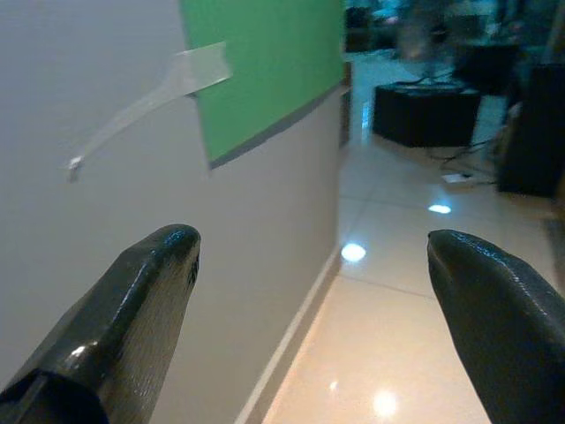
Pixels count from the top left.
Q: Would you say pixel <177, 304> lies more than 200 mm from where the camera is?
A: nope
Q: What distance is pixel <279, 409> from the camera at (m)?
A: 0.812 m
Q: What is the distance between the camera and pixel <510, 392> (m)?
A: 0.068 m
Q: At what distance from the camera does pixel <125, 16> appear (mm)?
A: 326 mm
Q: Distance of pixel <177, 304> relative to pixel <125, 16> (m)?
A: 0.340 m
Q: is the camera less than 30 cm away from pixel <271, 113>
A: nope
